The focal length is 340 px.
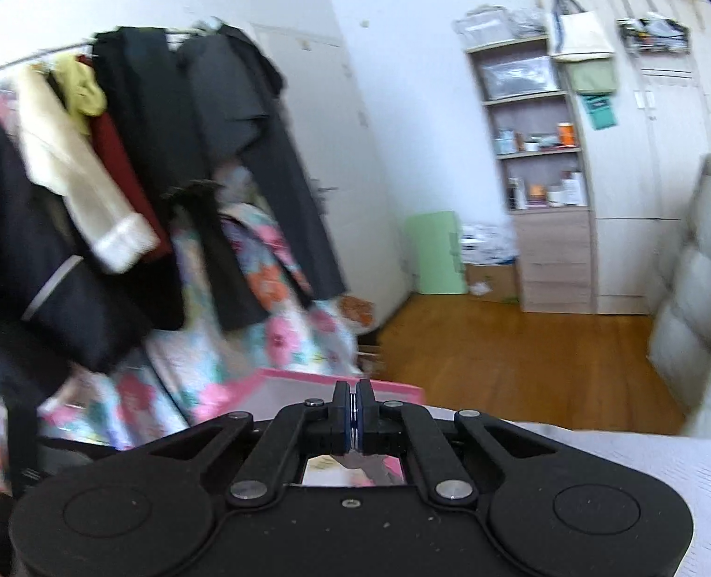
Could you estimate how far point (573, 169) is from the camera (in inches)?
61.96

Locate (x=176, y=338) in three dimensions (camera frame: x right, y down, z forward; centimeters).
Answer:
(-46.7, 12.5, 81.9)

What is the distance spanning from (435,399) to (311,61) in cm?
201.2

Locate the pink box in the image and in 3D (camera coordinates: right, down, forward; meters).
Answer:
(307, 383), at (-0.052, 0.103, 0.369)

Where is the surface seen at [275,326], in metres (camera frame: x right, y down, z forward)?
(-0.270, 0.128, 1.163)

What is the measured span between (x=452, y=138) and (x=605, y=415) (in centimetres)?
176.5

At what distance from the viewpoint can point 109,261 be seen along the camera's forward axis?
54.2cm

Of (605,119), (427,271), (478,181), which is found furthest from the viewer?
(427,271)

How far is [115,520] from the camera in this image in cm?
3.8

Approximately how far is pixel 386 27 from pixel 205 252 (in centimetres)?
197.0

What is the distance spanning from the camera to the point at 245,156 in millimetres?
968

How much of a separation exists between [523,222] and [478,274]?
51.4cm

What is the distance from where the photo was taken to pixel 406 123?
2.134m

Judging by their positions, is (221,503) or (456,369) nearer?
(221,503)

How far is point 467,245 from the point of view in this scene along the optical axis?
210.8 cm

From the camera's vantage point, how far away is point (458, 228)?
7.412ft

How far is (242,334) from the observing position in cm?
105.6

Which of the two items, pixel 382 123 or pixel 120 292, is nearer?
pixel 120 292
